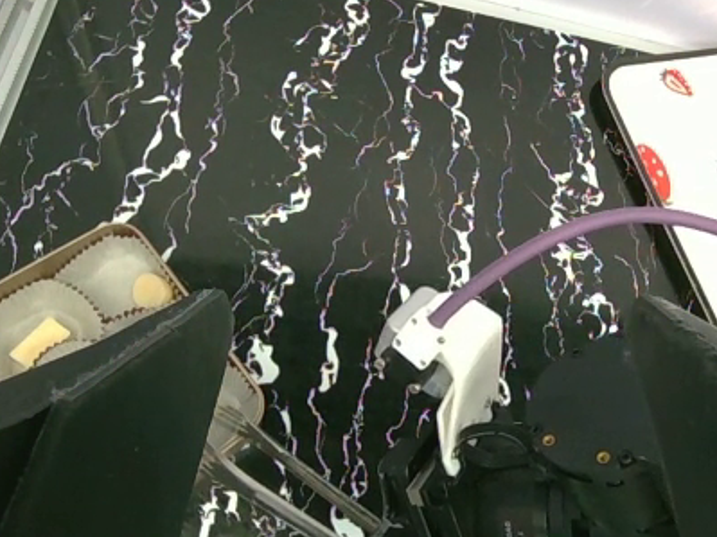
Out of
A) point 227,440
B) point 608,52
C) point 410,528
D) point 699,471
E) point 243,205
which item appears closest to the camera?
point 699,471

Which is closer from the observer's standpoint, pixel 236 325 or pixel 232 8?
pixel 236 325

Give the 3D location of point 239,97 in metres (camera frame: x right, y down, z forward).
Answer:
(-0.108, -0.158, 0.652)

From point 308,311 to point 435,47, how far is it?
0.315m

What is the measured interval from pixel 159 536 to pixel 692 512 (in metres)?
0.089

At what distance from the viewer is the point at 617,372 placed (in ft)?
0.830

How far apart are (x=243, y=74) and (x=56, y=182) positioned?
188 millimetres

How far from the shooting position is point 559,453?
9.75 inches

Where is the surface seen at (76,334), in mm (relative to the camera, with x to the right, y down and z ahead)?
(-198, 46, 524)

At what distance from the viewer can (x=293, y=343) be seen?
1.885ft

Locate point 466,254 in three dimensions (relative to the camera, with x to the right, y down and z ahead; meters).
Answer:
(0.098, -0.013, 0.627)

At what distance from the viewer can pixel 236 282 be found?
58.6cm

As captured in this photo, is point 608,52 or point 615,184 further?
point 608,52

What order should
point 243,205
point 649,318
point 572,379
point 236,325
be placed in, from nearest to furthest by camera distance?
point 649,318 → point 572,379 → point 236,325 → point 243,205

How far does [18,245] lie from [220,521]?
0.262 metres

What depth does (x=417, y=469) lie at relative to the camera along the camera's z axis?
326 mm

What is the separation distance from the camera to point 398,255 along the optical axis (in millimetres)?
617

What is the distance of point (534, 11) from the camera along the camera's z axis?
74.9 centimetres

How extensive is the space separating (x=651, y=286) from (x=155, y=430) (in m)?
0.611

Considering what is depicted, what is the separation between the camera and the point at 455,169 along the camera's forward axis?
65.9 cm

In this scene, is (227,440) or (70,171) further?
(70,171)

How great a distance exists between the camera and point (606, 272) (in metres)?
0.642

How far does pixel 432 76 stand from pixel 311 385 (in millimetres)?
333
